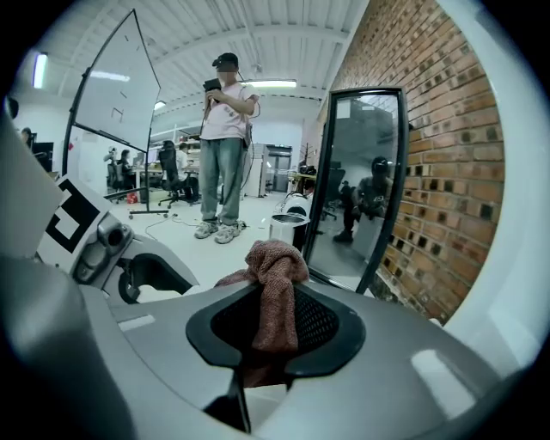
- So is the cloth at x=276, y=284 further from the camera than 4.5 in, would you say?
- No.
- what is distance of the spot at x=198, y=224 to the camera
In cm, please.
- 131.7 cm.
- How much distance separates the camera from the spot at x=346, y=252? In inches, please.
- 23.1 in.
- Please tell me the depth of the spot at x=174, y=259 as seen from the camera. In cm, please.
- 13.3 cm.
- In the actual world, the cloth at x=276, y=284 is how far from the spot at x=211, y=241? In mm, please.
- 1098 mm.
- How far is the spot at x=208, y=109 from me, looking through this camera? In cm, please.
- 81.1 cm.
